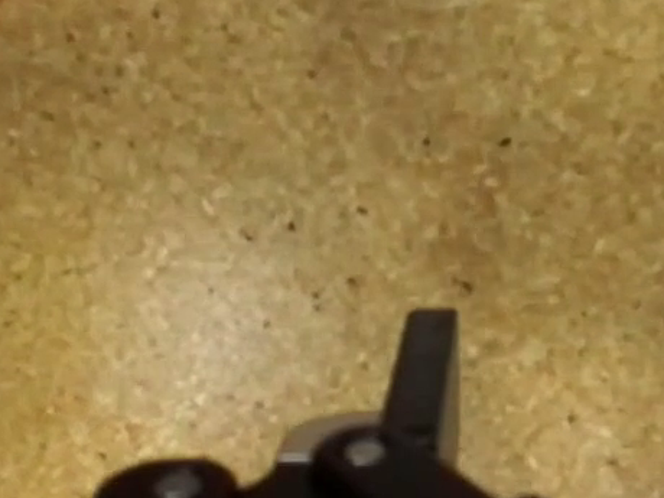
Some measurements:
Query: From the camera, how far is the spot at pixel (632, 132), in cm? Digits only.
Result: 16.4
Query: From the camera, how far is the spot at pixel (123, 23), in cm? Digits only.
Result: 18.1
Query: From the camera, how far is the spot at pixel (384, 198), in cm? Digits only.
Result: 17.8
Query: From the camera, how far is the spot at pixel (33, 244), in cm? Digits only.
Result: 19.6
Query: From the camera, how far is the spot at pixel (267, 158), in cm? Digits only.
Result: 18.1
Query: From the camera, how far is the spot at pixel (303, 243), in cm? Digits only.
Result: 18.3
